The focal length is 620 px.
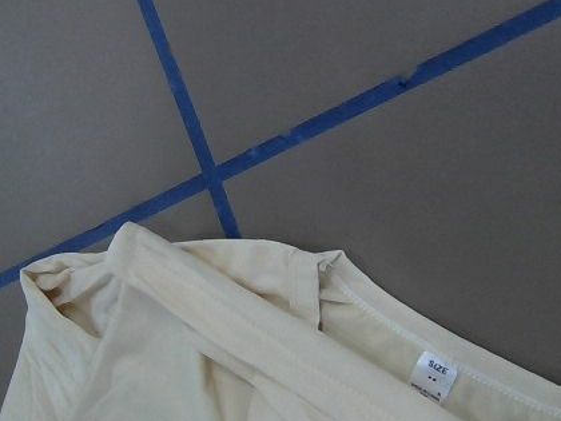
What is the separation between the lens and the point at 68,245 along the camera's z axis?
42.5 cm

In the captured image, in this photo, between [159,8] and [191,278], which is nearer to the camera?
[191,278]

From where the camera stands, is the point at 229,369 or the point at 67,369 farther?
the point at 67,369

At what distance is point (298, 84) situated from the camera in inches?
13.41

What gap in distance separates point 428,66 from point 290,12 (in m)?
0.085

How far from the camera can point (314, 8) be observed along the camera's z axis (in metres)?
0.334

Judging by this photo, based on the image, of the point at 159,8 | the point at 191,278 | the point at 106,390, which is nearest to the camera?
the point at 191,278

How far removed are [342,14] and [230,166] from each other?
0.108 m

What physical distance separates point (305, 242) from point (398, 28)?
4.96 inches

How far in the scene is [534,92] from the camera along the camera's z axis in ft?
0.933

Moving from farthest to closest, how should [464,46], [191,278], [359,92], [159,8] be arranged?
[159,8]
[191,278]
[359,92]
[464,46]

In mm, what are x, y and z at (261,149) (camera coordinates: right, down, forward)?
(-11, -35, 354)

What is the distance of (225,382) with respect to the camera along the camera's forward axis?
37.4 centimetres

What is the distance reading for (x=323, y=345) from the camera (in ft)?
1.082

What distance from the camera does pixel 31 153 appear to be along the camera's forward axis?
0.435m

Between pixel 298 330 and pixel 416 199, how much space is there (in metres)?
0.095

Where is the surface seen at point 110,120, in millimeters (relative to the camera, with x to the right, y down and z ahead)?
(-109, -58, 403)

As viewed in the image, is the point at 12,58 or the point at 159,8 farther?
the point at 12,58

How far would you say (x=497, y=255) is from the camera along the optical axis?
0.298 metres

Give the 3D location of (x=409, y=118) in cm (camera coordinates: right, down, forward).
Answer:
(6.6, -4.8, 31.4)

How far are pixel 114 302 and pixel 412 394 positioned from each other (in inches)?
7.72

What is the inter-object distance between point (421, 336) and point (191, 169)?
0.166m

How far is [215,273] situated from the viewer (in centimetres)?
35.8
